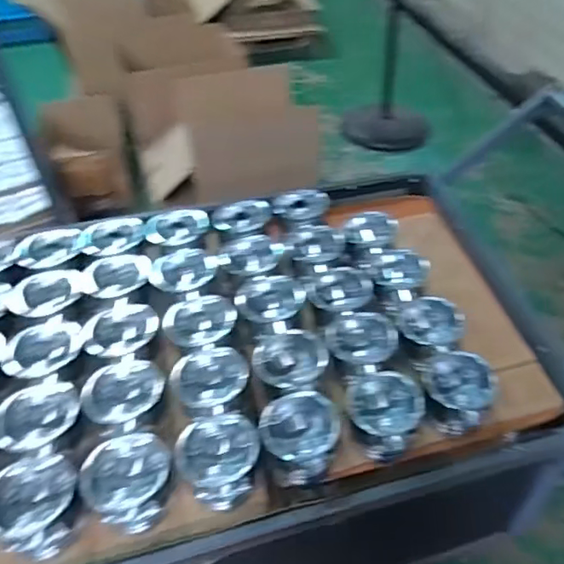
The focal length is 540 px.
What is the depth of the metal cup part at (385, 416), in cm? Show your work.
Opposite edges: (385, 370), (385, 461)
Real size ≈ 14.8 cm
Size in pixels = 461 − 370 = 91 px
Distance from the camera = focal length × real size / size in pixels = 540 × 14.8 / 91 = 87.8 cm
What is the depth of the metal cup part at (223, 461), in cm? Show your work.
Opposite edges: (219, 413), (218, 510)
Real size ≈ 14.7 cm
Size in pixels = √((219 − 218)² + (510 − 413)²) = 97 px
Distance from the camera = focal length × real size / size in pixels = 540 × 14.7 / 97 = 81.8 cm
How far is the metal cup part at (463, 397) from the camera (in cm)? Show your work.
Opposite edges: (458, 350), (458, 434)
Real size ≈ 14.4 cm
Size in pixels = 434 − 350 = 84 px
Distance from the camera = focal length × real size / size in pixels = 540 × 14.4 / 84 = 92.6 cm
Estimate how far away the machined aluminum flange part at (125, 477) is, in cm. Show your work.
Opposite edges: (131, 433), (131, 534)
Real size ≈ 14.9 cm
Size in pixels = 534 − 433 = 101 px
Distance from the camera = focal length × real size / size in pixels = 540 × 14.9 / 101 = 79.7 cm
